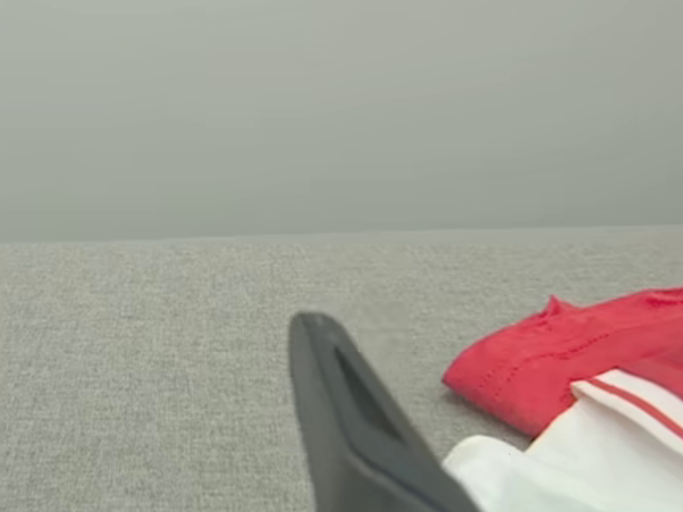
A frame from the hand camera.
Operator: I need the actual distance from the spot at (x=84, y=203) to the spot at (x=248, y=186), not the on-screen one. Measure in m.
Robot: 0.137 meters.
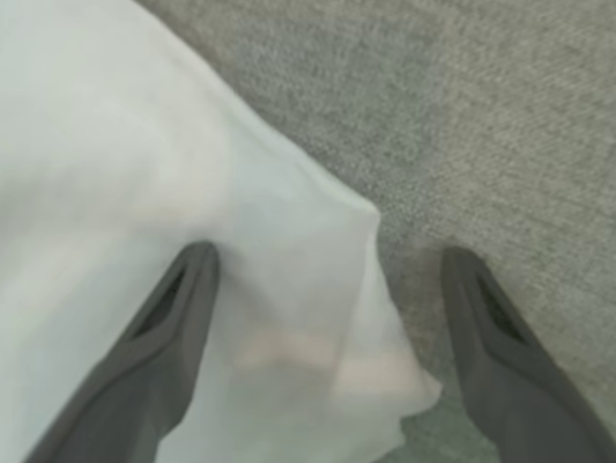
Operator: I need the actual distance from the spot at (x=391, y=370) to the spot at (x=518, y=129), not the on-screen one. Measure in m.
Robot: 0.046 meters.
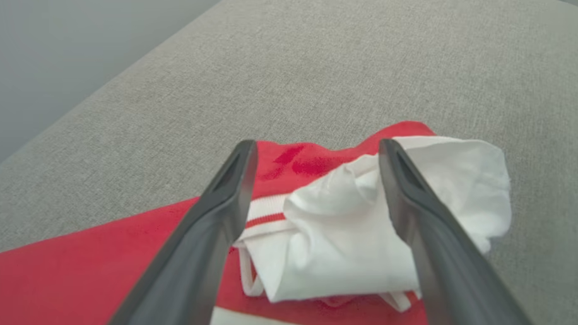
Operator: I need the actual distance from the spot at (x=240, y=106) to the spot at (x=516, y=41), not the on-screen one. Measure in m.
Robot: 0.281 meters.
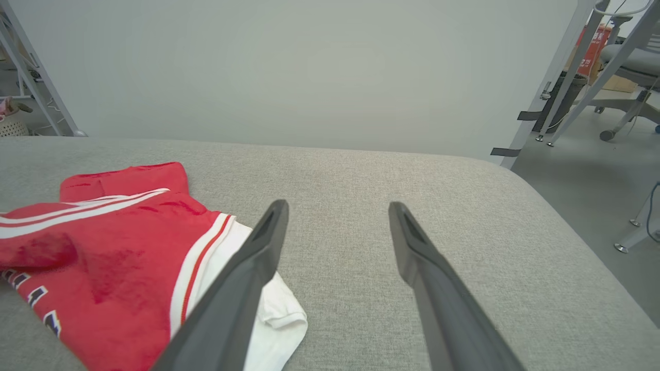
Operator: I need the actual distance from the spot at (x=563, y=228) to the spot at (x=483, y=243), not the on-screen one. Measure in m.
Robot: 0.126 meters.
